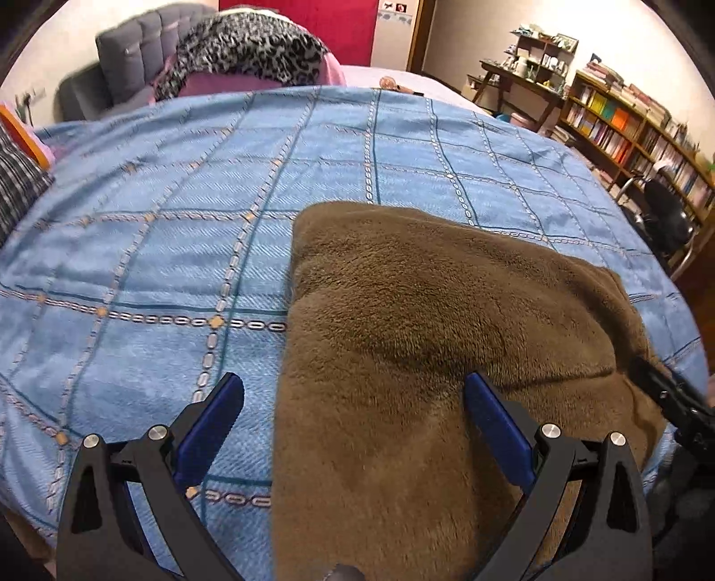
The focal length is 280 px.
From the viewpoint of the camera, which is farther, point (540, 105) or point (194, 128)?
point (540, 105)

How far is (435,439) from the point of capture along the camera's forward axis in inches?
3.81

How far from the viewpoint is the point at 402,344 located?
11.3cm

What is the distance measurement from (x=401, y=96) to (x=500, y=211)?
0.40 metres

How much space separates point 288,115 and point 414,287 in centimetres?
49.9

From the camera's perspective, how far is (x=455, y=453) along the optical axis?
0.09m

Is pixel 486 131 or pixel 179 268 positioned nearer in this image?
pixel 179 268

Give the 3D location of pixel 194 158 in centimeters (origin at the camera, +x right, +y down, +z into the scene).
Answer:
(-24.9, -21.3, 34.0)

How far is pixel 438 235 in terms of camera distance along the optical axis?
0.15 metres

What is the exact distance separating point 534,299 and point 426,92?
6.234ft

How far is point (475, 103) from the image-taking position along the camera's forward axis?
2.53m

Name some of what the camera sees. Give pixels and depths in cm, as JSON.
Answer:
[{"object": "blue bedspread", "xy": [179, 250], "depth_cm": 23.3}]

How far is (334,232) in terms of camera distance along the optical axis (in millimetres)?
159

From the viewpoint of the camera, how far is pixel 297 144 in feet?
1.27

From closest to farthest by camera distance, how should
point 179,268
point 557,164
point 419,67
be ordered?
point 179,268, point 557,164, point 419,67

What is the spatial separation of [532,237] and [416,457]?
354mm

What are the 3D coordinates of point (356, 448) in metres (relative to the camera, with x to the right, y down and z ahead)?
(0.001, 0.059, 0.095)

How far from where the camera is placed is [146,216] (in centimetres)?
25.3
